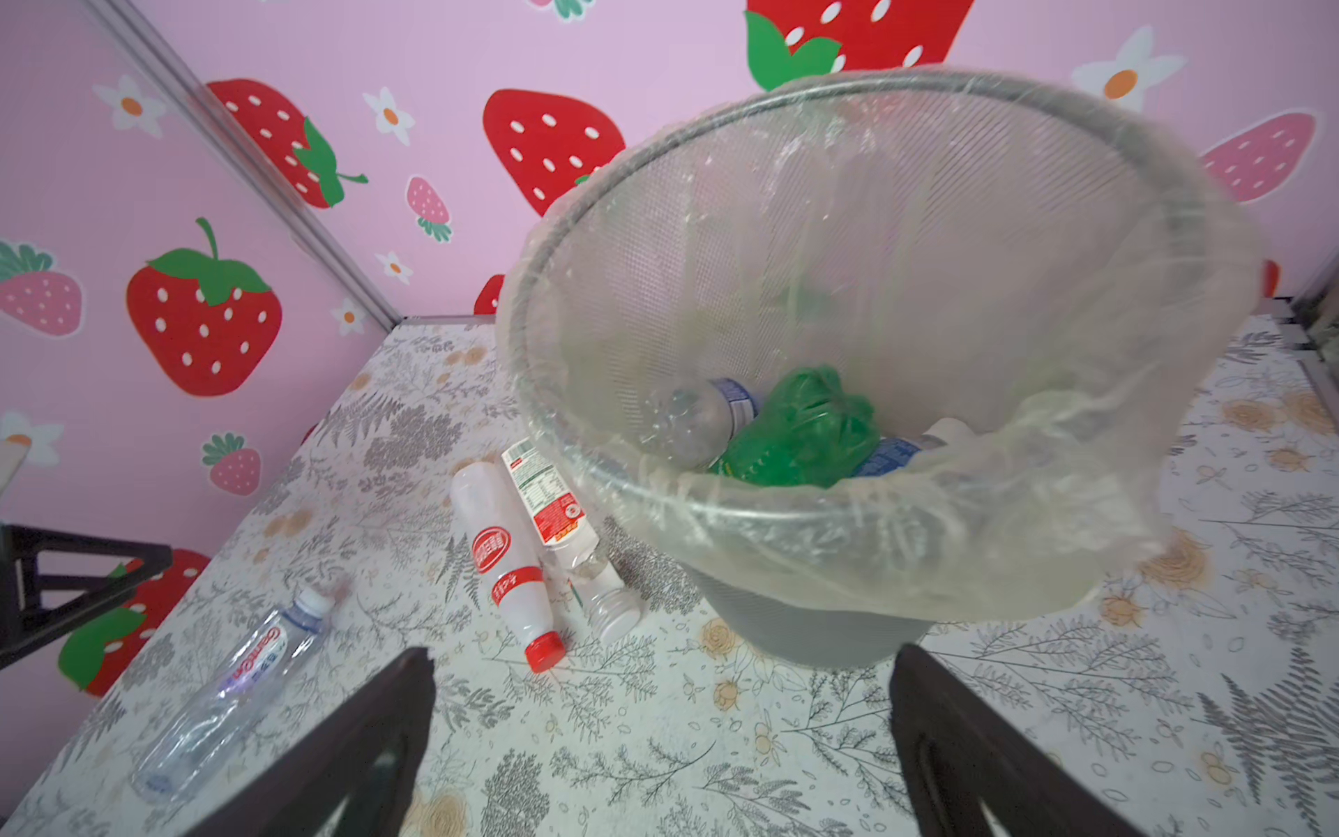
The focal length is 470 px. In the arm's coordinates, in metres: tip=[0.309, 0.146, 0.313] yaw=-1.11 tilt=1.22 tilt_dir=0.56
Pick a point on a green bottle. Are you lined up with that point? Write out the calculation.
Green bottle: at (811, 437)
Where the gripper would land, going straight down: (783, 807)
Offset right in the image ≈ 0.056 m
Offset up in the image ≈ 0.132 m
Image right, in the arm's axes = (cos(yaw), sin(yaw)) = (cos(-1.11), sin(-1.11)) = (0.445, -0.896)
Image up, in the arm's axes = (-sin(yaw), cos(yaw)) = (0.896, 0.445)
Move = offset right × image right + offset up × image up = 0.056 × (0.445, -0.896) + 0.132 × (0.896, 0.445) = (0.143, 0.009) m
Goal = tip + move = (0.309, 0.146) + (0.143, 0.009) = (0.452, 0.155) m
Length of the move = √(0.143² + 0.009²) = 0.143 m
Lined up (within 0.02 m)? 0.143 ≥ 0.02, so no
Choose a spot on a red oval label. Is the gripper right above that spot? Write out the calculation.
Red oval label: at (490, 547)
Where the gripper would land, going straight down: (783, 807)
Offset right in the image ≈ -0.229 m
Offset up in the image ≈ 0.180 m
Image right, in the arm's axes = (cos(yaw), sin(yaw)) = (cos(-1.11), sin(-1.11)) = (0.445, -0.896)
Image up, in the arm's axes = (-sin(yaw), cos(yaw)) = (0.896, 0.445)
Move = offset right × image right + offset up × image up = -0.229 × (0.445, -0.896) + 0.180 × (0.896, 0.445) = (0.059, 0.285) m
Goal = tip + move = (0.309, 0.146) + (0.059, 0.285) = (0.368, 0.431) m
Length of the move = √(0.059² + 0.285²) = 0.291 m
Lined up (within 0.02 m)? 0.291 ≥ 0.02, so no
